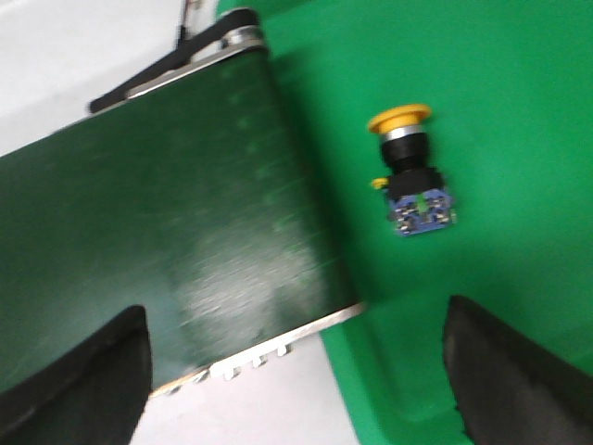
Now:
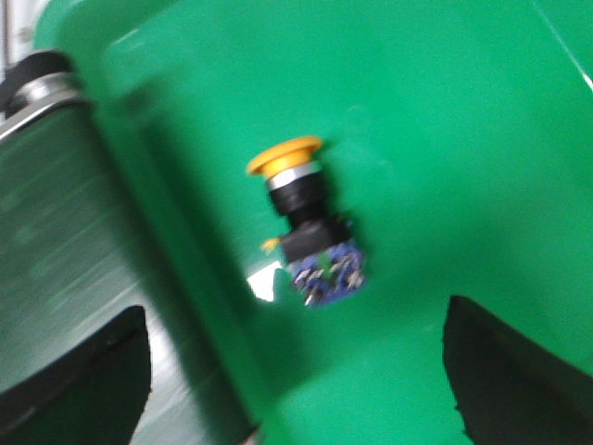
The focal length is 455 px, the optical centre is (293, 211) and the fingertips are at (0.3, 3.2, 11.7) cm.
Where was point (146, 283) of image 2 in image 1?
[294, 186]
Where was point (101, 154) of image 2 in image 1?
[273, 90]
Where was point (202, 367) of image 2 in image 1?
[329, 251]
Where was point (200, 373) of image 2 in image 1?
[327, 254]
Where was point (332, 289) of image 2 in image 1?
[424, 222]
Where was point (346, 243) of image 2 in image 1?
[441, 189]
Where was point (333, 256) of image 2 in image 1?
[427, 197]
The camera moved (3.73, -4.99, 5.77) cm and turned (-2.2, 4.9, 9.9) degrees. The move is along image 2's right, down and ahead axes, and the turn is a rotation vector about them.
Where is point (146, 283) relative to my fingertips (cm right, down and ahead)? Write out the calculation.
Match in image 1: (294, 186)
Lens distortion: small
With the camera's turn undone = (294, 186) rotated by (2.2, -4.9, -9.9) degrees = (249, 172)
Disparity in y = 172 - 283 = -111 px
Pixels from centre = 172 - 211 = -39 px
Depth = (focal length * move down - pixels from centre * move ahead) / disparity = (455 * (-4.99) - (-39) * 5.77) / (-111) = (-2270.45 - (-225.03)) / (-111) = -2045.42 / (-111) = 18.4 cm
Right of the camera = (x - centre x) * depth / focal length = (146 - 293) * 18.4 / 455 = -5.9 cm
Down from the camera = (y - centre y) * depth / focal length = (283 - 211) * 18.4 / 455 = 2.9 cm
From the fingertips = (right, down, depth) - fingertips = (-5.9, 2.9, 18.4) - (0.3, 3.2, 11.7) = (-6.2, -0.3, 6.7) cm
Would closing now pinch that exact spot? no
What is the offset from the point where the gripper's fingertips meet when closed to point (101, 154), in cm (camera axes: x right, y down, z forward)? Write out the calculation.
Match in image 1: (273, 90)
Lens distortion: small
With the camera's turn undone = (273, 90) rotated by (2.2, -4.9, -9.9) degrees = (211, 79)
Disparity in x = 211 - 101 = 110 px
Pixels from centre = 211 - 293 = -82 px
Depth = (focal length * move right - pixels from centre * move ahead) / disparity = (455 * 3.73 - (-82) * 5.77) / 110 = (1697.15 - (-473.14)) / 110 = 2170.29 / 110 = 19.7 cm
Right of the camera = (x - centre x) * depth / focal length = (101 - 293) * 19.7 / 455 = -8.3 cm
Down from the camera = (y - centre y) * depth / focal length = (154 - 211) * 19.7 / 455 = -2.5 cm
From the fingertips = (right, down, depth) - fingertips = (-8.3, -2.5, 19.7) - (0.3, 3.2, 11.7) = (-8.6, -5.7, 8.0) cm
Would closing now pinch that exact spot? no
